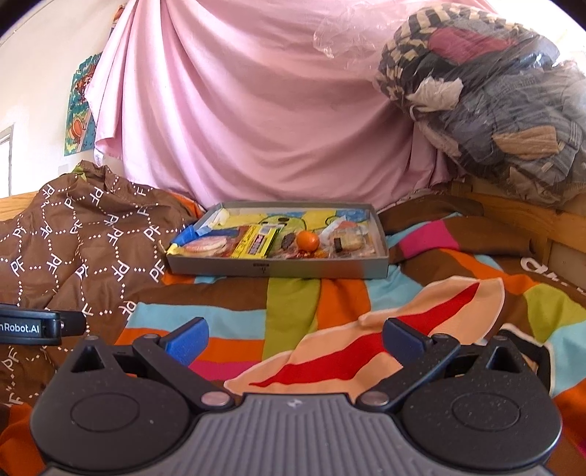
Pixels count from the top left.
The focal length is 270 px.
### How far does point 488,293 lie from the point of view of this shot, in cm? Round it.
Around 25 centimeters.

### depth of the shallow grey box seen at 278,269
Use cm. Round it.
Around 39 centimeters.

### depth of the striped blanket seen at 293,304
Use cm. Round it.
Around 36 centimeters.

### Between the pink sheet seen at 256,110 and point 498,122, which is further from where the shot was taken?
The pink sheet seen at 256,110.

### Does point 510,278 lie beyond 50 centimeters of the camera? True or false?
False.

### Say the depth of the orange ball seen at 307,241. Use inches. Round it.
Around 16 inches.

